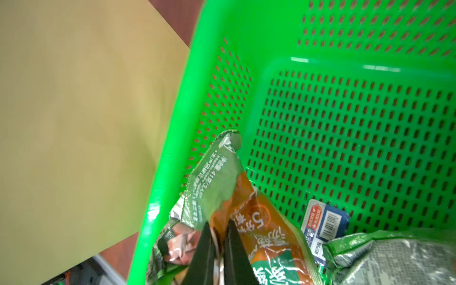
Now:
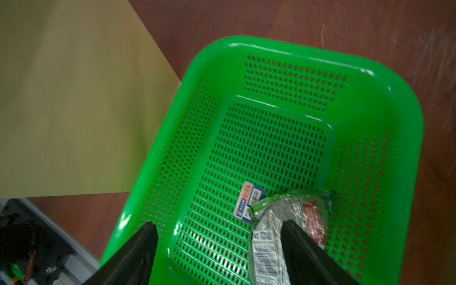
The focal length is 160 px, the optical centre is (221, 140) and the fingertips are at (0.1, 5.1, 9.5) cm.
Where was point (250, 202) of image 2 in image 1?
[322, 233]
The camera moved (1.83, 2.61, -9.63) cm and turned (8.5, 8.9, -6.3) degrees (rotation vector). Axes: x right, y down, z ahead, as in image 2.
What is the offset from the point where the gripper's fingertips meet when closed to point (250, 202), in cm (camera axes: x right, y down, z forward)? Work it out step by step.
Same point in image 1: (322, 233)
Lens distortion: small
Corrected for the turn = (322, 233) rotated by (-8.5, -8.9, 6.3) degrees = (287, 268)
Shift in y = 268 - 202 = 66 px
Pixels from centre = 268 - 140 = 128 px
Depth = (focal length * move down - pixels from centre * move ahead) / shift = (160 * 2.61 - 128 * (-9.63)) / 66 = (417.6 - (-1232.64)) / 66 = 1650.24 / 66 = 25.0 cm
Right of the camera ~ 4.5 cm
Down from the camera ~ 9.0 cm
From the fingertips = (right, down, depth) - fingertips = (4.5, 9.0, 25.0) - (0.1, 5.1, 9.5) = (4.4, 3.9, 15.5) cm
Would the fingertips close on that exact spot? no
